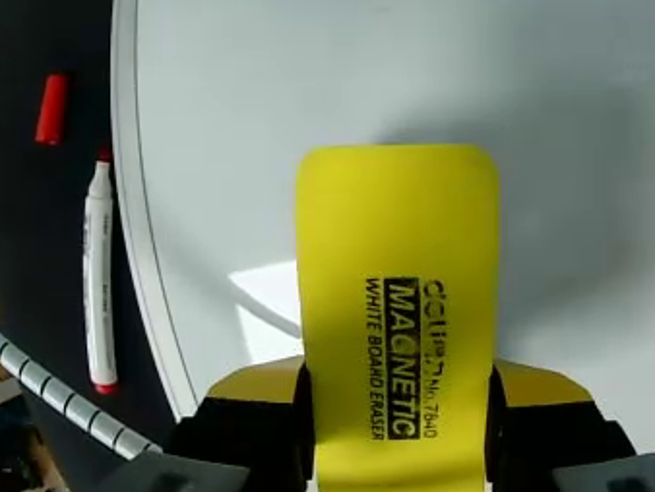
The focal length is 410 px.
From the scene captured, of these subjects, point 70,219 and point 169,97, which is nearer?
point 169,97

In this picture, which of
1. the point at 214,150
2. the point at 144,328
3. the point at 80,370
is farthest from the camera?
the point at 80,370

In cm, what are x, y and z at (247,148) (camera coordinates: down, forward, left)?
(-3.9, 16.3, 3.4)

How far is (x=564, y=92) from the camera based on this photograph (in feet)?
0.434

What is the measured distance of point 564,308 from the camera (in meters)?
0.143

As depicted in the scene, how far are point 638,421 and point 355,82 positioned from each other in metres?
0.203

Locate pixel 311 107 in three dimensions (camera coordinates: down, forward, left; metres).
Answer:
(-0.054, 0.155, 0.008)

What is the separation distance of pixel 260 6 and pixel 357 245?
127 mm

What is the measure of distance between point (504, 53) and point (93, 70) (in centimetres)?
20.7

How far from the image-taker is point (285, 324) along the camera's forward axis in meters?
0.168

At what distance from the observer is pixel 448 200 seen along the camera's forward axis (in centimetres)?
8.7

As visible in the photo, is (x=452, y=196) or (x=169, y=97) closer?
(x=452, y=196)

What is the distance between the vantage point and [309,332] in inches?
3.74

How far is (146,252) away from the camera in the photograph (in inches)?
7.08

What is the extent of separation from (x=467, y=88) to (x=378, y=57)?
0.037 meters

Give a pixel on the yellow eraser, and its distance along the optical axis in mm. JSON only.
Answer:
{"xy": [394, 297], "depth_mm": 89}

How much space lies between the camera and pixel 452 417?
9.1cm

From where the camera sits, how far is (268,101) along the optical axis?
15.9cm
